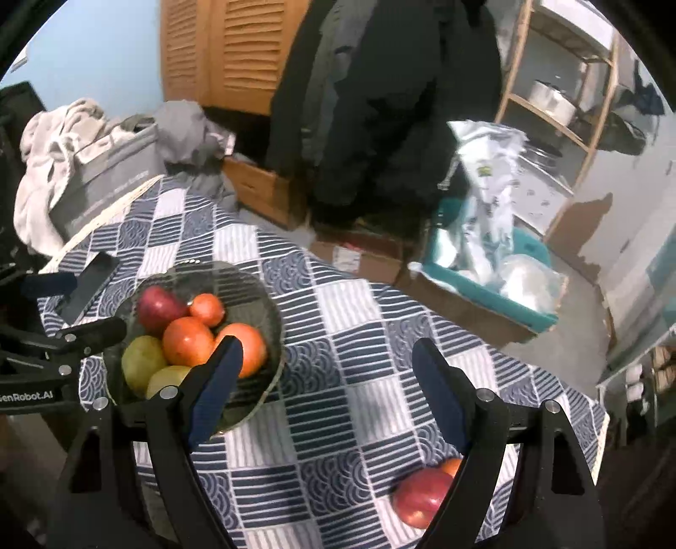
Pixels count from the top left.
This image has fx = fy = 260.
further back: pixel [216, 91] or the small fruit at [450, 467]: pixel [216, 91]
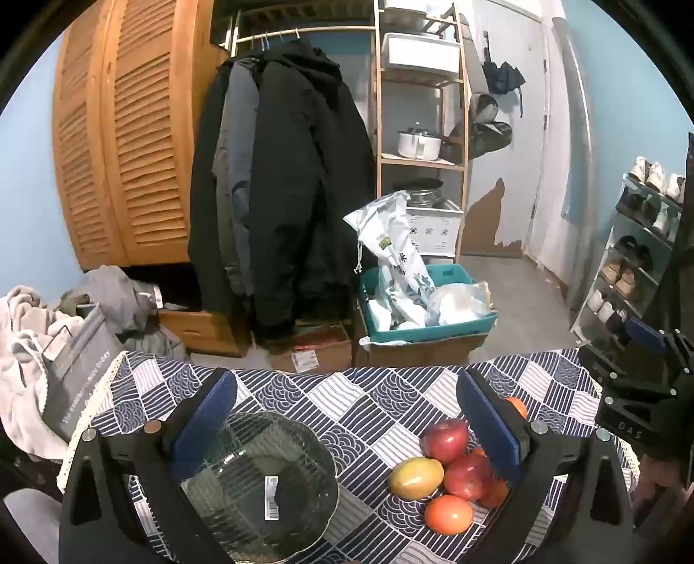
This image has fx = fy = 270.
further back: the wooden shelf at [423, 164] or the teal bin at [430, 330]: the wooden shelf
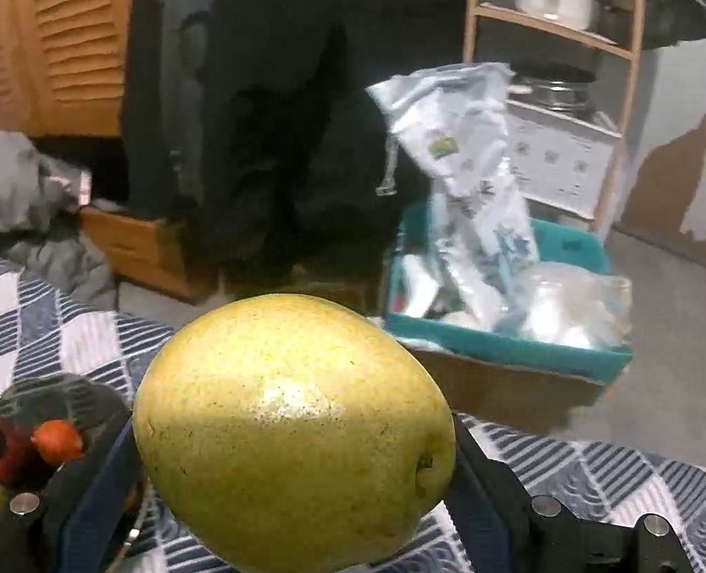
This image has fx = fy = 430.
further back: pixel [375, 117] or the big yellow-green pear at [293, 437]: pixel [375, 117]
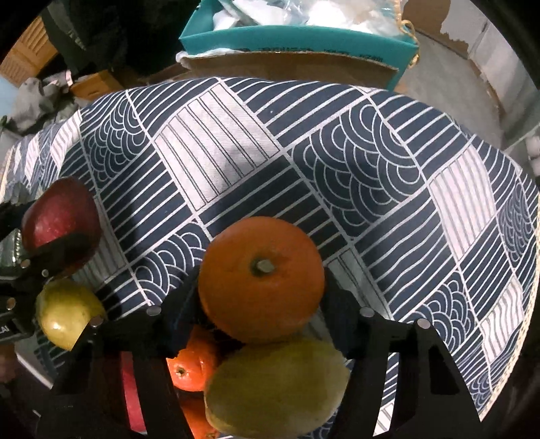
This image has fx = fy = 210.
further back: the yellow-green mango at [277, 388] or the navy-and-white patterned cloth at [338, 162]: the navy-and-white patterned cloth
